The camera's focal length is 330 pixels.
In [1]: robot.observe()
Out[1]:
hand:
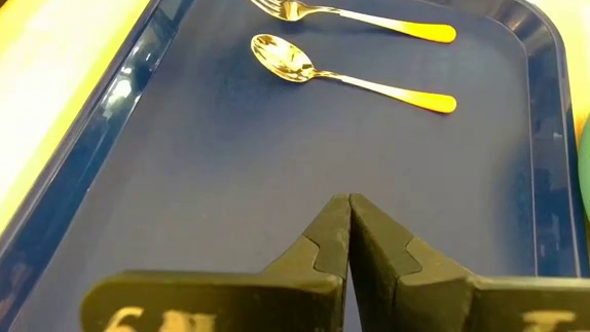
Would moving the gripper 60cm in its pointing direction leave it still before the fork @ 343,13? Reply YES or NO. NO.
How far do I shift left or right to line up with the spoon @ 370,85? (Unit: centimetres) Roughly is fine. Right by 3cm.
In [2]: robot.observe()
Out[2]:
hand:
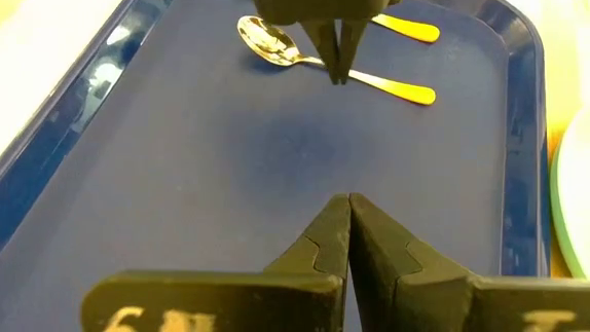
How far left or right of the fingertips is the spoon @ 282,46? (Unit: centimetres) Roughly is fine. Left by 4cm.
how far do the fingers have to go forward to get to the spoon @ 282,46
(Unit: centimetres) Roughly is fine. 18cm.
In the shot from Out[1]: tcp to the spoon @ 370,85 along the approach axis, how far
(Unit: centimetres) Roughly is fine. 18cm.
